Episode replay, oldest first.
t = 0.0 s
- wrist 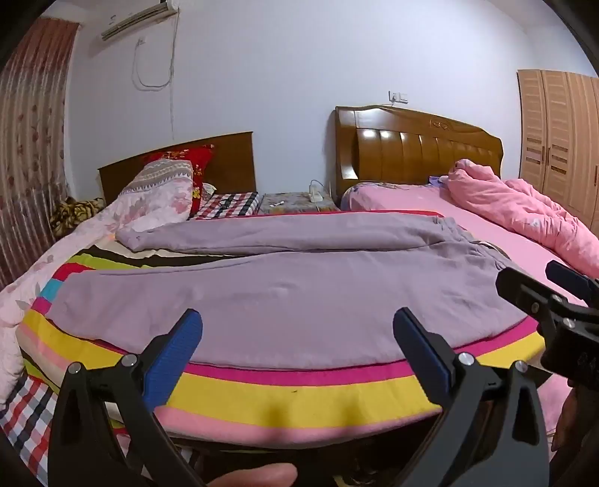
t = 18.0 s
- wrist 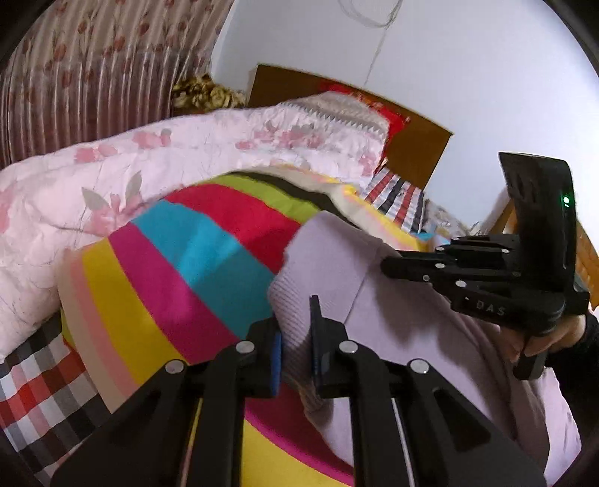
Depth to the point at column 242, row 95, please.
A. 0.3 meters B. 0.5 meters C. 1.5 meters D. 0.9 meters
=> C
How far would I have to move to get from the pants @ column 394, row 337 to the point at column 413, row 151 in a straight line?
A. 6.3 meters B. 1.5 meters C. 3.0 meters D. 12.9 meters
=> B
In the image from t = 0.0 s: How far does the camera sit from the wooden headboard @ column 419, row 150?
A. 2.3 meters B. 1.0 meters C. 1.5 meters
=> C
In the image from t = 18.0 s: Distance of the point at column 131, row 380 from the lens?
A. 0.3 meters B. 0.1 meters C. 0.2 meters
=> B
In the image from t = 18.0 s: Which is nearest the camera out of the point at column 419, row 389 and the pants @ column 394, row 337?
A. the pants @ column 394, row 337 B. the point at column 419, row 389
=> B
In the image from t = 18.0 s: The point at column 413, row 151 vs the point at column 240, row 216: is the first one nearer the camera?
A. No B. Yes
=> A
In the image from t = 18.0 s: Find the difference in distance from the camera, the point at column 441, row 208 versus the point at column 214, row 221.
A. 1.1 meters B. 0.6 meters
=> A
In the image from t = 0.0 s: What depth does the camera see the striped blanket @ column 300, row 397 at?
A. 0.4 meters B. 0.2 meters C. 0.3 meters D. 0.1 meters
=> B
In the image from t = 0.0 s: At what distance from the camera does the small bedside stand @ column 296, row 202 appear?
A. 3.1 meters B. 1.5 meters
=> B
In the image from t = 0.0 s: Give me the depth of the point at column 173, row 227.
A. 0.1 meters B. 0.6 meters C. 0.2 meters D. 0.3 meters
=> B
